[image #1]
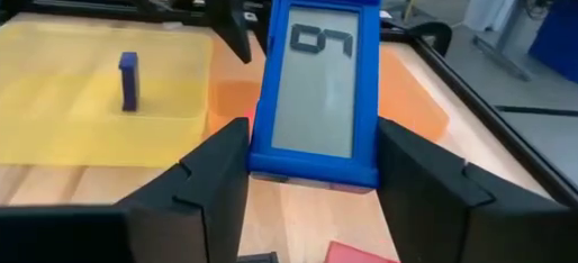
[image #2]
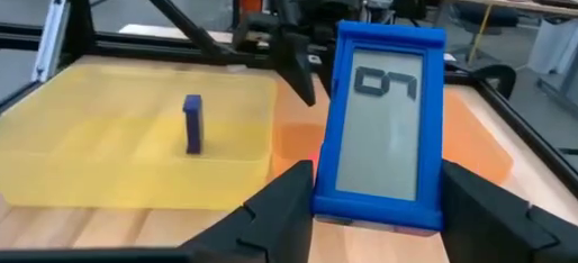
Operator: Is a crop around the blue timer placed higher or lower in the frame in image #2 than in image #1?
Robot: Lower.
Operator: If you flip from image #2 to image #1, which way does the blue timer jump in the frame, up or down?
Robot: Up.
